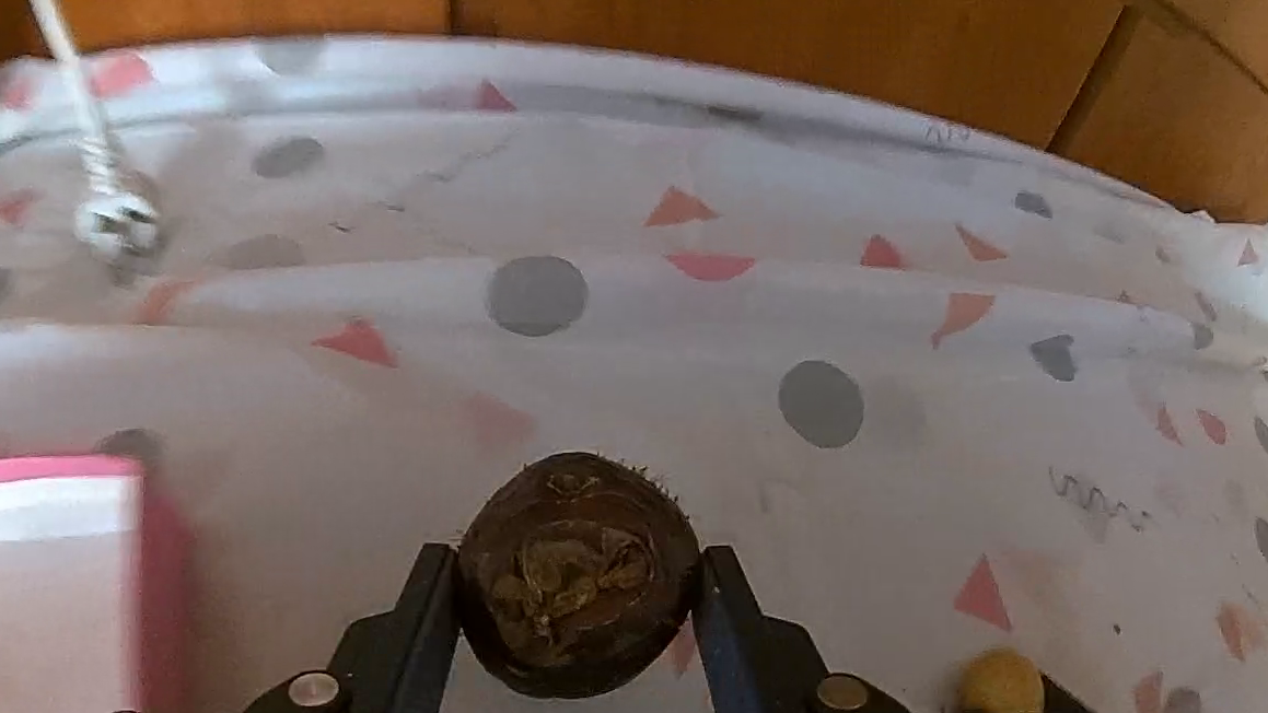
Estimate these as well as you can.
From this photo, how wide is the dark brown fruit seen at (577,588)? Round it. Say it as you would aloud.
Four centimetres.
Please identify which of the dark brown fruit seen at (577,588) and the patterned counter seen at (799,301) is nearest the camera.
The dark brown fruit.
